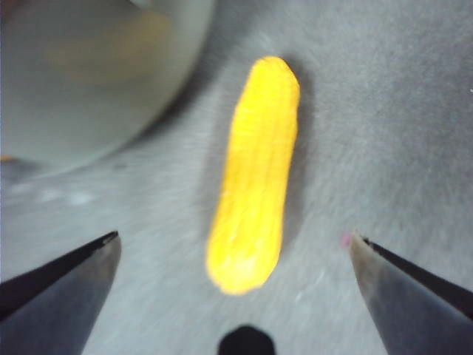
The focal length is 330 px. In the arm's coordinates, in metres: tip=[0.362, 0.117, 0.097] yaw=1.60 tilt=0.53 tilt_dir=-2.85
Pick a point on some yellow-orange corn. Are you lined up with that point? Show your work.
Yellow-orange corn: at (244, 247)
Spot straight below the gripper: (254, 236)
Gap right in the image ≈ -0.005 m
Gap up in the image ≈ -0.006 m
Image right, in the arm's axes = (cos(yaw), sin(yaw)) = (cos(1.60), sin(1.60)) = (-0.029, 1.000)
Image up, in the arm's axes = (-sin(yaw), cos(yaw)) = (-1.000, -0.029)
Move = gap right · image right + gap up · image up = -0.005 · (-0.029, 1.000) + (-0.006) · (-1.000, -0.029) = (0.006, -0.005) m
Target = tip + move = (0.362, 0.117) + (0.006, -0.005) = (0.368, 0.112) m
Distance to move = √(0.006² + (-0.005)²) = 0.008 m
Lined up (within 0.02 m)? 0.008 < 0.02, so yes
